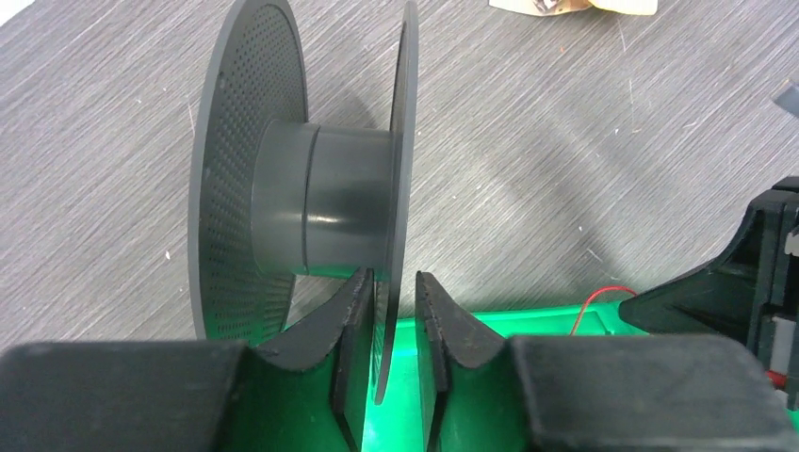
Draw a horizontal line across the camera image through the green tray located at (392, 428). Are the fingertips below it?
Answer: no
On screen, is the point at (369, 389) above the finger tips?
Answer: no
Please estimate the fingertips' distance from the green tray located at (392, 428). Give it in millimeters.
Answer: 220mm
